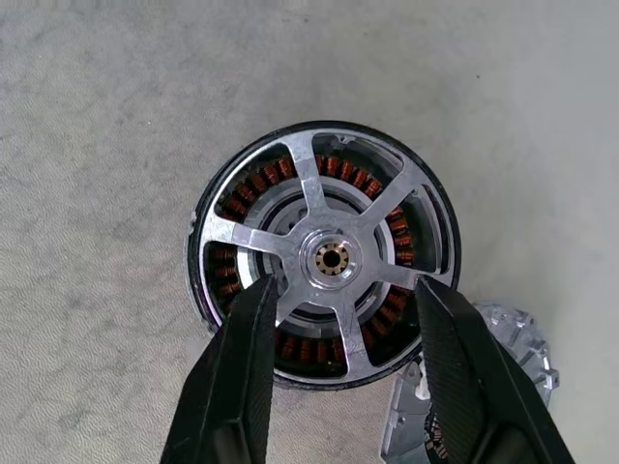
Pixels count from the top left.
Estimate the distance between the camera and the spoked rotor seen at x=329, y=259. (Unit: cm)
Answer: Roughly 11.1 cm.
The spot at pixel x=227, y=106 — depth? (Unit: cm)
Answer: Roughly 16.6 cm.
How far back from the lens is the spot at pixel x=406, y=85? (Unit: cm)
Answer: Roughly 19.0 cm.
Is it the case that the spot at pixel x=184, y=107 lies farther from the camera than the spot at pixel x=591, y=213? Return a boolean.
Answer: False
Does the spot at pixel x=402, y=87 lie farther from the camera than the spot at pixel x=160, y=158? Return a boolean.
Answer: True
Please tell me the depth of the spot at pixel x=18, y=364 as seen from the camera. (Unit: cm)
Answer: Roughly 13.1 cm.
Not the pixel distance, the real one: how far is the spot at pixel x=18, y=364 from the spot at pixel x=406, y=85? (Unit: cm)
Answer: Roughly 20.0 cm.
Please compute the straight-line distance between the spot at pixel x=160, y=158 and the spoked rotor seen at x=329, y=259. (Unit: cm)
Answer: Roughly 8.8 cm.
